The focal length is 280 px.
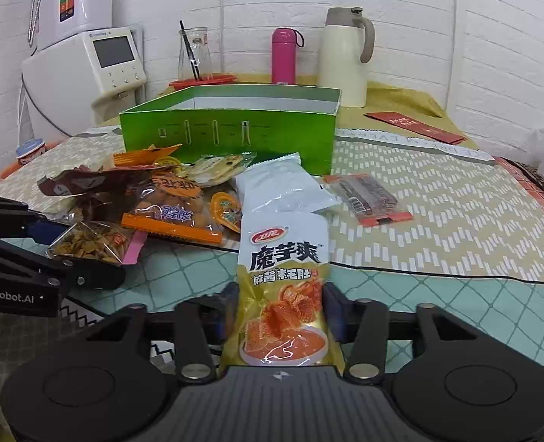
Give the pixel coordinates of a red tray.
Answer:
(202, 81)

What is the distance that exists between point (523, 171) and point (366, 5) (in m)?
0.623

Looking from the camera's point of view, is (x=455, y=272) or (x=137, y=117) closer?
(x=455, y=272)

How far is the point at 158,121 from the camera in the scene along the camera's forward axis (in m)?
0.316

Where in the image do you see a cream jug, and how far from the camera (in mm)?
(345, 57), 580 mm

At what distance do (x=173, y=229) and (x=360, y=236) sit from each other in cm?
13.9

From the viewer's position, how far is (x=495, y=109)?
61.6cm

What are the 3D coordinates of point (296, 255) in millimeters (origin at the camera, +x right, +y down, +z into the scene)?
(13, 19, 155)

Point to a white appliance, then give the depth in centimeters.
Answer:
(89, 64), 59.0 centimeters

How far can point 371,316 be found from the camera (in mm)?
80

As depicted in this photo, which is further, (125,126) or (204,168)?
(125,126)

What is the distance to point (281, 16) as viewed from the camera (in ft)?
2.134

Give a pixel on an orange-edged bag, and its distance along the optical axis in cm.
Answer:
(169,209), 19.3 cm

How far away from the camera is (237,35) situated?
705mm

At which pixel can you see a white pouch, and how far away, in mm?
(281, 187), 229 mm

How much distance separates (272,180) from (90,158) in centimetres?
33.5

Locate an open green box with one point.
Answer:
(231, 129)

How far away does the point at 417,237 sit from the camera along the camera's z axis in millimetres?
214

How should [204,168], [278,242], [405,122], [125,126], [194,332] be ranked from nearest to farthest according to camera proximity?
[194,332] < [278,242] < [204,168] < [125,126] < [405,122]

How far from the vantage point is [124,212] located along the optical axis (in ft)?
0.612

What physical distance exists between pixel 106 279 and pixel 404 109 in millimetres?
755

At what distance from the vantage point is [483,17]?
18.81 inches

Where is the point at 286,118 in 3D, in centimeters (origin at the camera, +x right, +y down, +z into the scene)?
(1.4, -10.4, 27.8)
